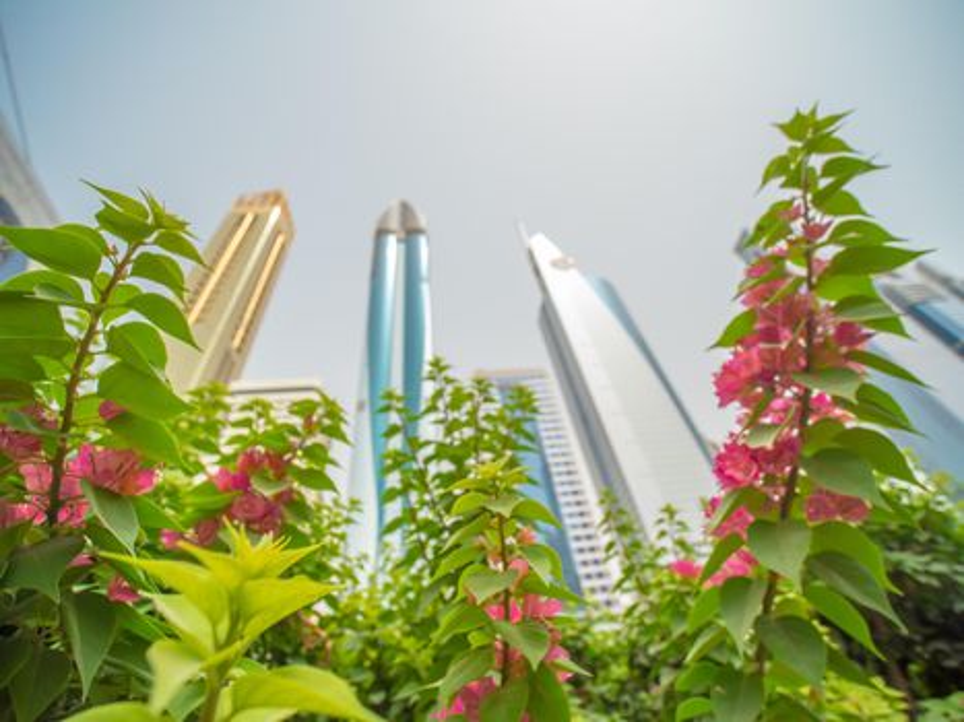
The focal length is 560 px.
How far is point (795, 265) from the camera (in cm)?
43.4
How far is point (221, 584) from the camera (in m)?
0.339
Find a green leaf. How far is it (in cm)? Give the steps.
Location: (89, 632)
Edge pixels: (85, 698), (87, 593)
Apparent size = sqrt((87 - 85)^2 + (698 - 593)^2) = 105 px
Actual size ≈ 6.9 cm
Distance = focal length * actual size / apparent size = 560 * 6.9 / 105 = 36.8 cm
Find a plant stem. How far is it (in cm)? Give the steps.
Location: (77, 382)
Edge pixels: (48, 524), (129, 244)
Apparent size = sqrt((129 - 48)^2 + (524 - 244)^2) = 291 px
Actual size ≈ 19.7 cm
Distance = focal length * actual size / apparent size = 560 * 19.7 / 291 = 37.9 cm
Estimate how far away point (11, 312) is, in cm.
37.1
